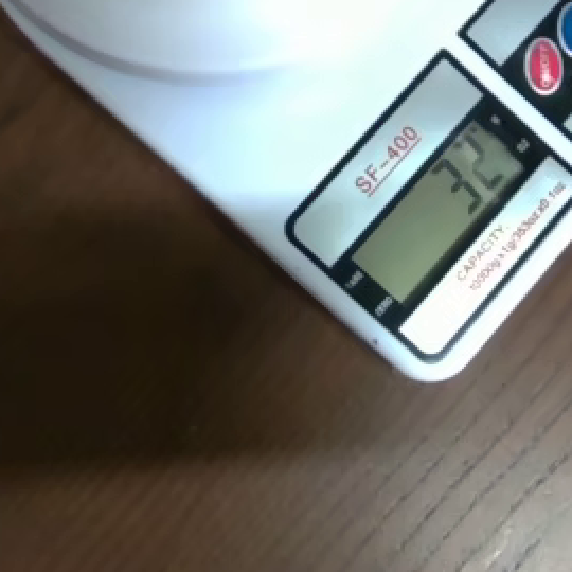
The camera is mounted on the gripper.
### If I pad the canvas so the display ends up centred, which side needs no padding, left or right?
left

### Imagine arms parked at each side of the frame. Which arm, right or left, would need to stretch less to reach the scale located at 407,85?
right

